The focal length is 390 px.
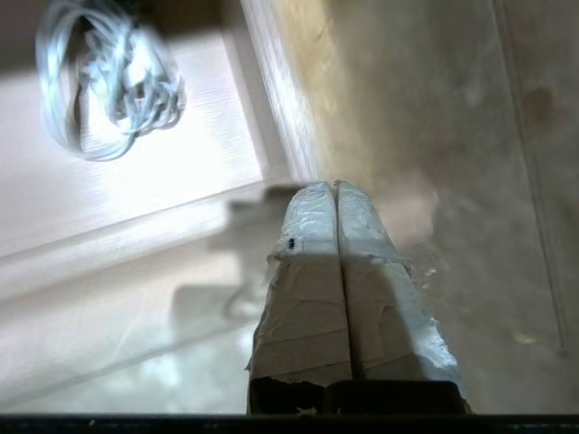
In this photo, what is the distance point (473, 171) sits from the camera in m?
0.263

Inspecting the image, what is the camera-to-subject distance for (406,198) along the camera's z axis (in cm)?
36.4

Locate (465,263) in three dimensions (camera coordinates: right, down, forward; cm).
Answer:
(13.7, 3.6, 30.4)

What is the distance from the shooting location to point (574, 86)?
17.6 centimetres

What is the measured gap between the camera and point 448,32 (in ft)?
0.810

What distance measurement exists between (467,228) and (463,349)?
129 millimetres

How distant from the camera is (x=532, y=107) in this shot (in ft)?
0.664

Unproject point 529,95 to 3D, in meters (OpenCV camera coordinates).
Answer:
(0.125, -0.064, 0.202)

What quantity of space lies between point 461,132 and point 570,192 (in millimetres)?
84

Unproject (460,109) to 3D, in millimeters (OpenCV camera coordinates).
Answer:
(112, -71, 256)

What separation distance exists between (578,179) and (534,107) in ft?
0.141

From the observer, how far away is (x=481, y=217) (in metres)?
0.268

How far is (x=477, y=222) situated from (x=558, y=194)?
74 mm

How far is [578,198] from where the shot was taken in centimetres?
19.2

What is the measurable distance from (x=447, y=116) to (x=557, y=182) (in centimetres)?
9.3

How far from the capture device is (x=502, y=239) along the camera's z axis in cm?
25.4

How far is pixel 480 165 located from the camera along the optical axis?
25.4 cm

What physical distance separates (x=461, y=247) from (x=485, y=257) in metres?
0.026
